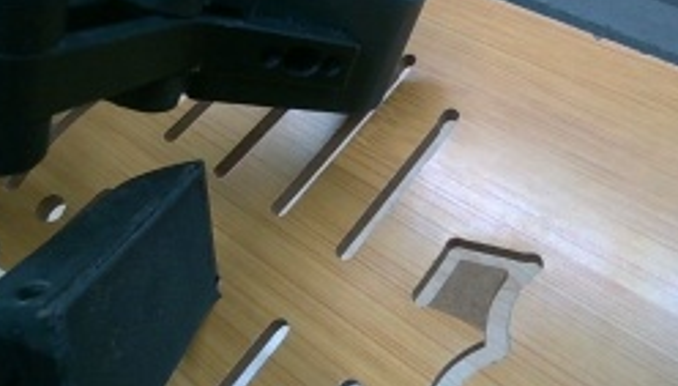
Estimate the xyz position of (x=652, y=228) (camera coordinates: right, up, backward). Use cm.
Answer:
(4.4, -0.5, -7.8)

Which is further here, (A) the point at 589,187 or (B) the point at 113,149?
(B) the point at 113,149

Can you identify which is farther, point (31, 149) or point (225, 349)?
point (225, 349)

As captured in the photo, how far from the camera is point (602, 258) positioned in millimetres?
79

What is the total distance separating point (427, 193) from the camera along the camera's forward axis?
90 mm

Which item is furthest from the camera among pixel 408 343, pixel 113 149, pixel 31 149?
pixel 113 149

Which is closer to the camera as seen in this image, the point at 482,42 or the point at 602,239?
the point at 602,239

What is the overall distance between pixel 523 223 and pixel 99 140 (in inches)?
2.90

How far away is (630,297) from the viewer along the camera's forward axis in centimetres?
7.6

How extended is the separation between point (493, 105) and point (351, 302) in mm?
38

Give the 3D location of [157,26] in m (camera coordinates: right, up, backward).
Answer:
(-0.021, 0.020, -0.072)

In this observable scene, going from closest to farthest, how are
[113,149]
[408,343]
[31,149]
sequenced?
[31,149]
[408,343]
[113,149]

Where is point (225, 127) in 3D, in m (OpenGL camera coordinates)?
(-0.019, 0.011, -0.106)

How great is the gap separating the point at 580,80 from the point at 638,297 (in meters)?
0.036

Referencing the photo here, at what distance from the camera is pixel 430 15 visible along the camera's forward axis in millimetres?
106

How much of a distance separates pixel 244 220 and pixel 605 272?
5.5 centimetres

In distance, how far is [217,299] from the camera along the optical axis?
9.0cm

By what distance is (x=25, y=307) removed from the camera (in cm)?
5.7

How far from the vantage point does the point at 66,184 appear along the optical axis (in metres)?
0.107

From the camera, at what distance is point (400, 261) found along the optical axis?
0.285 ft

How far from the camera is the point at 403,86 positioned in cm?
10.0

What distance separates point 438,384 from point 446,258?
0.056ft
